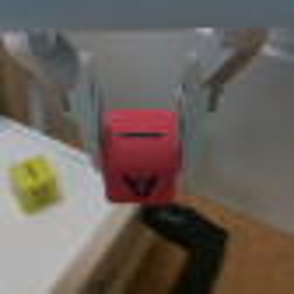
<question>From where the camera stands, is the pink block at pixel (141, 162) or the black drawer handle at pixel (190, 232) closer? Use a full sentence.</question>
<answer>Between the black drawer handle at pixel (190, 232) and the pink block at pixel (141, 162), the nearer to the camera turns out to be the pink block.</answer>
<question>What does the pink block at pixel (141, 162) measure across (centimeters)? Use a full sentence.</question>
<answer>To fit around the pink block at pixel (141, 162), the fingers should spread 3.7 centimeters.</answer>
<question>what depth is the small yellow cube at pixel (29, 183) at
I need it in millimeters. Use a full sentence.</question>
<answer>From the viewpoint of this photo, the small yellow cube at pixel (29, 183) is 341 millimeters away.</answer>
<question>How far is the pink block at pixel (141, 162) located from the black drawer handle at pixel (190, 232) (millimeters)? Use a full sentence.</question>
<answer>The pink block at pixel (141, 162) and the black drawer handle at pixel (190, 232) sit about 155 millimeters from each other.</answer>
